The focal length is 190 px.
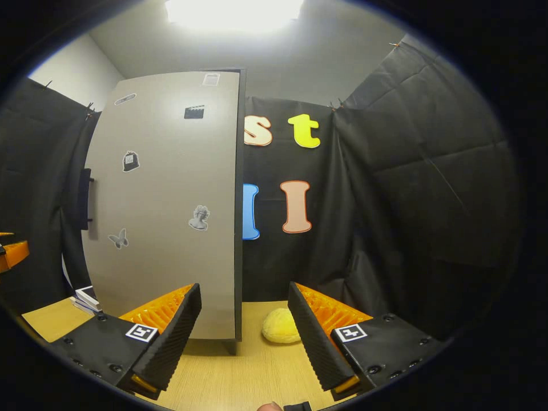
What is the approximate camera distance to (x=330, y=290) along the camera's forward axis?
2.663 ft

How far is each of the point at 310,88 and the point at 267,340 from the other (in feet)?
4.99

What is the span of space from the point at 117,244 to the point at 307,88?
134.5 centimetres

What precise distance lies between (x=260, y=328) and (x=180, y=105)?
2.412ft

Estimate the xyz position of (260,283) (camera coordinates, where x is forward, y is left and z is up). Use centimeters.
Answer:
(76.6, 5.4, -41.1)

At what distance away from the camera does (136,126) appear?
0.761ft

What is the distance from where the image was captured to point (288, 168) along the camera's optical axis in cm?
86.3

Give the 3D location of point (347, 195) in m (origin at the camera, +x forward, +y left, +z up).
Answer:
(0.887, -0.382, 0.059)

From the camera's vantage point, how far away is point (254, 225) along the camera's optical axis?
0.78m

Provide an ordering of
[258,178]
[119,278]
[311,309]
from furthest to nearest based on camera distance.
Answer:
1. [258,178]
2. [119,278]
3. [311,309]

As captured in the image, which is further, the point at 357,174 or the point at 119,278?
the point at 357,174

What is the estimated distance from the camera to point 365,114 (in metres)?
0.68

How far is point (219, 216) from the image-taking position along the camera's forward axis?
256 mm

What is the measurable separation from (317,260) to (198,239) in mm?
724

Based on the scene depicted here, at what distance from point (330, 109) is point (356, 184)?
608 millimetres

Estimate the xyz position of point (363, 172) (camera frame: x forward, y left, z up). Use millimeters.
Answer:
(768, -424, 176)

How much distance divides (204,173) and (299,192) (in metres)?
0.65

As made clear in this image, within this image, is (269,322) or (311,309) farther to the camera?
(269,322)

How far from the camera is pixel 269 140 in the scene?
85.6 centimetres

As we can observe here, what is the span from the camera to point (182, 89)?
0.25 m

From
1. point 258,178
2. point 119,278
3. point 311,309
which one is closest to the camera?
point 311,309

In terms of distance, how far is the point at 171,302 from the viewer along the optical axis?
0.10 meters

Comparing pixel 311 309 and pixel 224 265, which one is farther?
pixel 224 265
